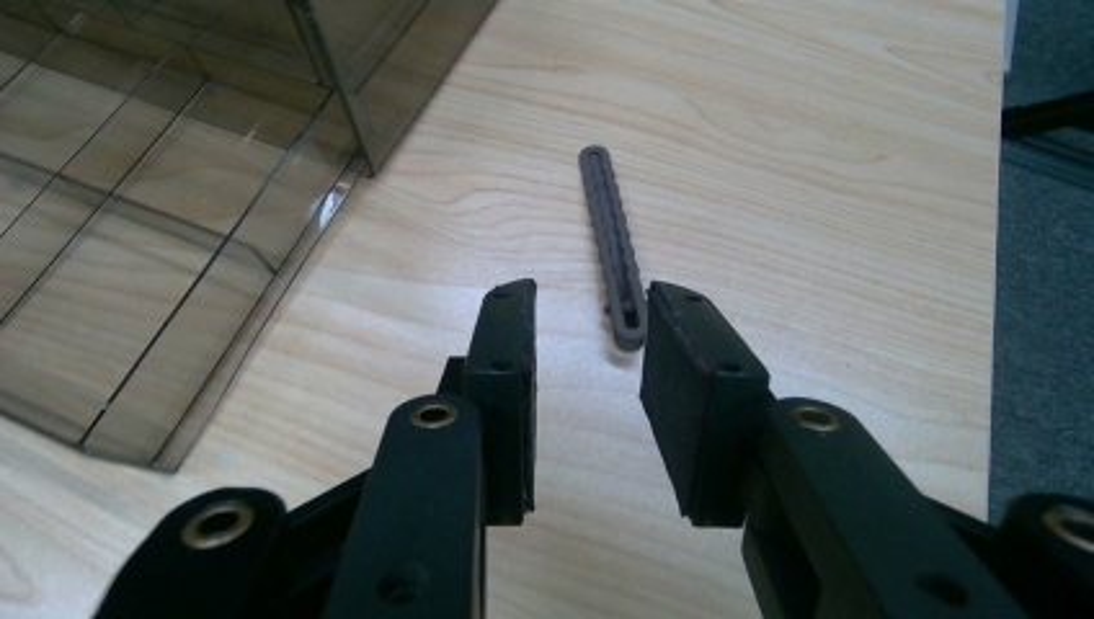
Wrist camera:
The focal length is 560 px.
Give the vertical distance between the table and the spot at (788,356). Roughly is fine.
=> The spot at (788,356) is 0 centimetres above the table.
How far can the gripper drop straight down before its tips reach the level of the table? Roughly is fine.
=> To bring its tips level with the table, the hand must descend 6 centimetres.
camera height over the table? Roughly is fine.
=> The lens's height over the table is 16 centimetres.
